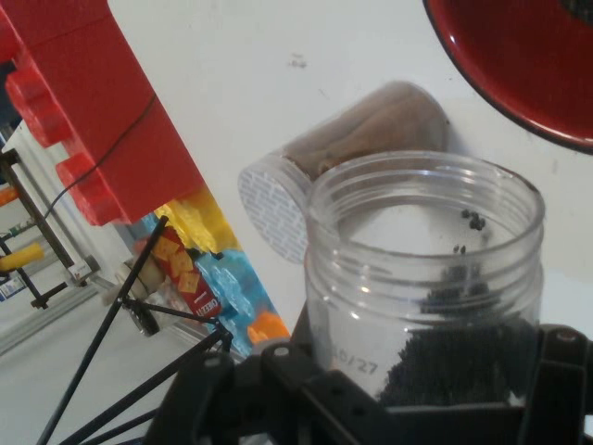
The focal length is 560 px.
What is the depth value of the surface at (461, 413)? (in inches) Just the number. 4.6
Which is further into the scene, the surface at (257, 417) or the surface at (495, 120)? surface at (495, 120)
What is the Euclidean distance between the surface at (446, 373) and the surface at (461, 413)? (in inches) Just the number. 1.0
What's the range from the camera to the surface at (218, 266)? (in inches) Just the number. 40.7
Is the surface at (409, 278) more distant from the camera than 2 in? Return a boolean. True
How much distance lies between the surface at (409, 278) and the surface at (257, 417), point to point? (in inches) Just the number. 1.9
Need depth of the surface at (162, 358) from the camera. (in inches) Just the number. 63.6
